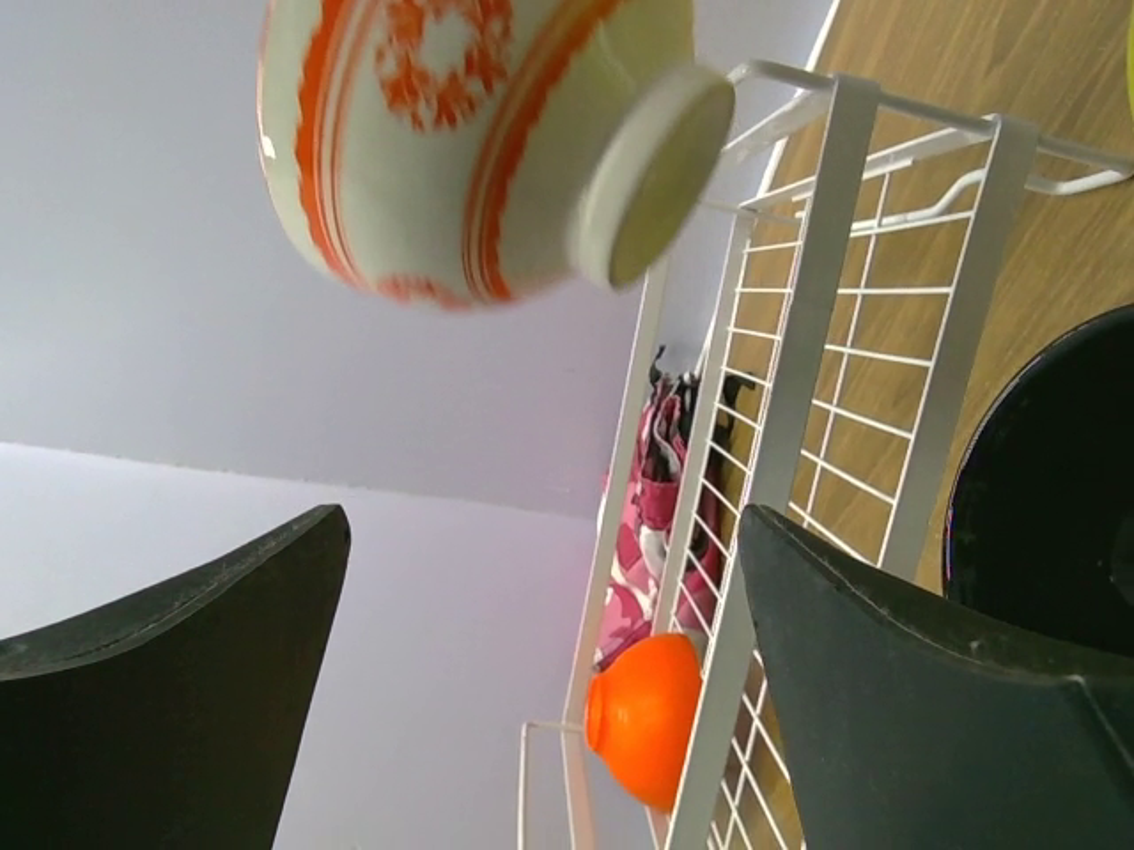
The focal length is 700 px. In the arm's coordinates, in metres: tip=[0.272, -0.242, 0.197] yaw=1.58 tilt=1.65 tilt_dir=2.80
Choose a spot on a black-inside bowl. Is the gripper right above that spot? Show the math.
Black-inside bowl: at (1040, 503)
Spot straight below the gripper: right of the image
Error right in the image ≈ 0.009 m (measured in the arm's xy plane; from this camera angle, the point appears left of the landing spot)
Error up in the image ≈ 0.037 m
Image right, in the arm's axes = (cos(yaw), sin(yaw)) = (cos(1.58), sin(1.58)) = (-0.009, 1.000)
Image up, in the arm's axes = (-sin(yaw), cos(yaw)) = (-1.000, -0.009)
Move = error right × image right + error up × image up = 0.009 × (-0.009, 1.000) + 0.037 × (-1.000, -0.009) = (-0.037, 0.009) m
Goal = tip + move = (0.272, -0.242) + (-0.037, 0.009) = (0.235, -0.233) m
Length of the move = √((-0.037)² + 0.009²) = 0.038 m
Lined up (within 0.02 m)? 0.038 ≥ 0.02, so no
